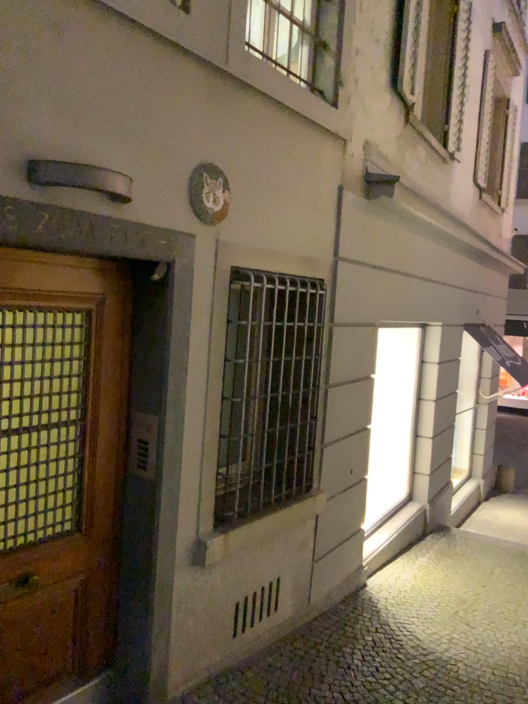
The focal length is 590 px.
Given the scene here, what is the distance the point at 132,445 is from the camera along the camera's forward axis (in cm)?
274

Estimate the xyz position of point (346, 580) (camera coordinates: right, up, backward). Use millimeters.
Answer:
(639, -1804, -4480)

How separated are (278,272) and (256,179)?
0.53m

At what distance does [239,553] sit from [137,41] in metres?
2.60

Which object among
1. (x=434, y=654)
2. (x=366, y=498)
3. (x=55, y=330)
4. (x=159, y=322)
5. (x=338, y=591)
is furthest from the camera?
(x=366, y=498)

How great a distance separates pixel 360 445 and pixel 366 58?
110 inches

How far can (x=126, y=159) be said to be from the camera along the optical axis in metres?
2.37

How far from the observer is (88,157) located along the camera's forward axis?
2.23 meters

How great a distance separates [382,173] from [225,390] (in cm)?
222

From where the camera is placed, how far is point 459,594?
4.66m

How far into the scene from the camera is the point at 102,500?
275 centimetres

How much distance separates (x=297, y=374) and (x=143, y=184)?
1.54 metres

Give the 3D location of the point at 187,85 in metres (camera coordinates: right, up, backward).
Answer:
(-0.34, 1.16, -2.62)

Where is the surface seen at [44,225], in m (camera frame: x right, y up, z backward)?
(-0.78, 0.42, -2.09)

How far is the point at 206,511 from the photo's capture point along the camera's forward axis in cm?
301

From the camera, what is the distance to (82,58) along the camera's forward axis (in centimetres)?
217

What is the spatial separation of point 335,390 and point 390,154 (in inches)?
73.3

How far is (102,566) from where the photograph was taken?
279cm

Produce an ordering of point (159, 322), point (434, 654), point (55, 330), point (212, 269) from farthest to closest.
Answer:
point (434, 654) > point (212, 269) > point (159, 322) > point (55, 330)

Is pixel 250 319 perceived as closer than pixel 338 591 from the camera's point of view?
Yes

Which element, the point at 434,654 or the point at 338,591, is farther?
the point at 338,591

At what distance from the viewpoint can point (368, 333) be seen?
4.41 metres

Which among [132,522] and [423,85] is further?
[423,85]
